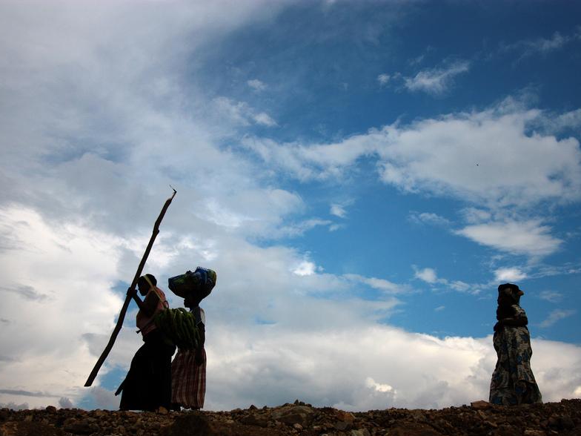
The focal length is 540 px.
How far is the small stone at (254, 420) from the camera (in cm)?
601.2
